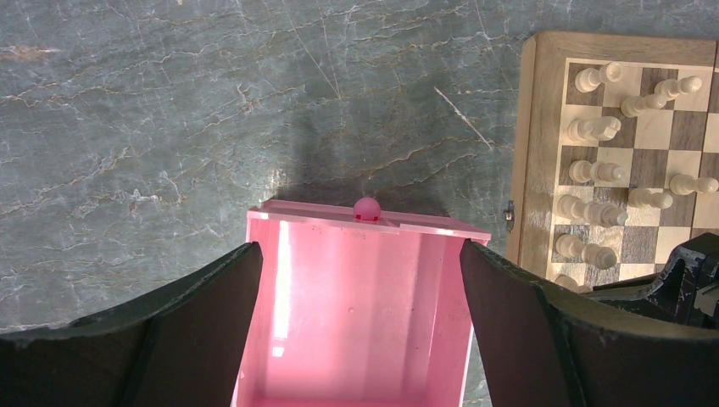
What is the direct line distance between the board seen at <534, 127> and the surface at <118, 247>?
33.0 centimeters
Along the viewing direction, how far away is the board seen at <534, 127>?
27.5 centimeters
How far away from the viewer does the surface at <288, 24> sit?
27.2 centimeters
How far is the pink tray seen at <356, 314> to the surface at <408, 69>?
19.9 centimeters
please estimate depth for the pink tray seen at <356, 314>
29.8 centimeters
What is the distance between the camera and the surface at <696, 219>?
29.5 centimeters
